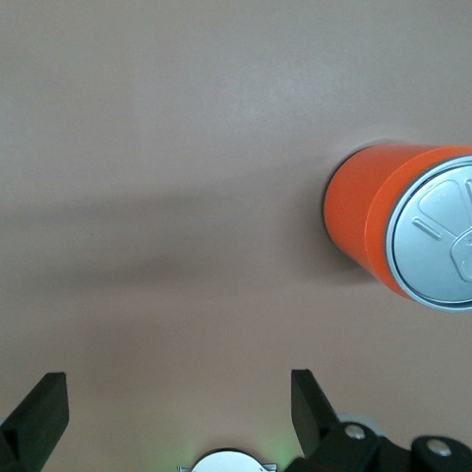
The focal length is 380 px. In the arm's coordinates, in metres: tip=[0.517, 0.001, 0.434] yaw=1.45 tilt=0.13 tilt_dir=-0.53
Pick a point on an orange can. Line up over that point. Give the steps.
Orange can: pixel (424, 215)
Where the gripper would land: (210, 209)
Gap right in the image ≈ 0.221 m
Gap up in the image ≈ 0.026 m
Image right, in the arm's axes = (cos(yaw), sin(yaw)) = (cos(1.45), sin(1.45)) = (0.121, 0.993)
Image up, in the arm's axes = (-sin(yaw), cos(yaw)) = (-0.993, 0.121)
Move = gap right * image right + gap up * image up = 0.221 * (0.121, 0.993) + 0.026 * (-0.993, 0.121) = (0.001, 0.223) m
Goal = tip + move = (0.517, 0.001) + (0.001, 0.223) = (0.518, 0.224) m
Distance to move = sqrt(0.001^2 + 0.223^2) = 0.223 m
Lined up to begin with (within 0.02 m)? 0.223 >= 0.02, so no
